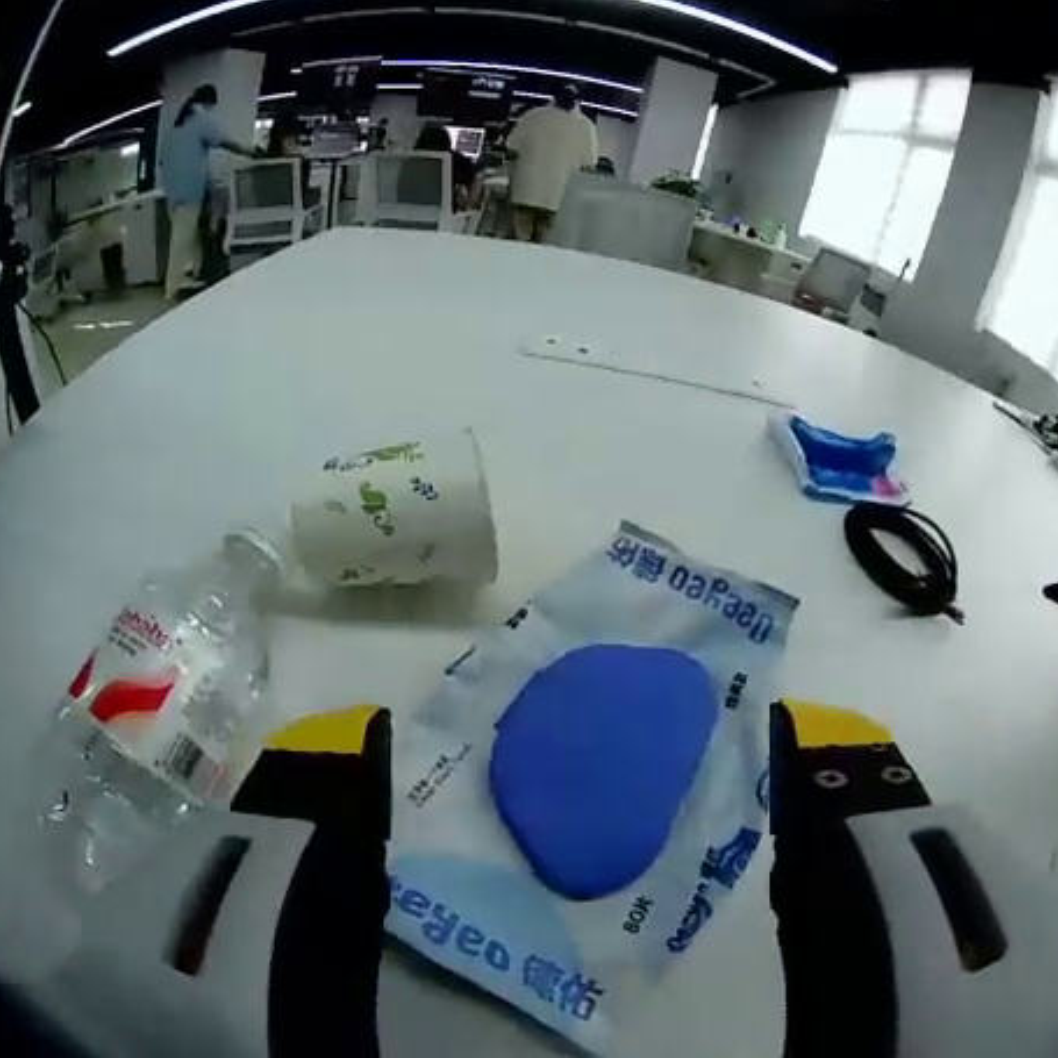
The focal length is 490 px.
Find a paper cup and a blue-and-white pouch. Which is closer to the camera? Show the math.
Paper cup: pixel (396, 510), depth ≈ 17.7 cm
Blue-and-white pouch: pixel (601, 761), depth ≈ 15.6 cm
Comparison: 15.6 < 17.7
Closer to the camera: blue-and-white pouch
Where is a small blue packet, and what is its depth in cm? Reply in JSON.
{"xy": [840, 459], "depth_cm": 37.9}
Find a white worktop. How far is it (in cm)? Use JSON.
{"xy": [287, 384], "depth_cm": 32.6}
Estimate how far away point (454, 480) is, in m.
0.185
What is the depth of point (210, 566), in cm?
13.8
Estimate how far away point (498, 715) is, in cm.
16.8
